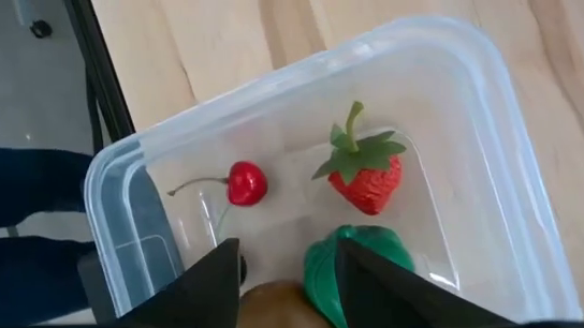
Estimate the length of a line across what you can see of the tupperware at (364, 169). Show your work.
Actual size: about 16.6 cm
Opposite edges: (89, 169), (538, 169)
Size in pixels = 538 - 89 = 449 px
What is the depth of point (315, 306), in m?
0.159
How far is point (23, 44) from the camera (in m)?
1.423
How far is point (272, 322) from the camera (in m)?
0.163
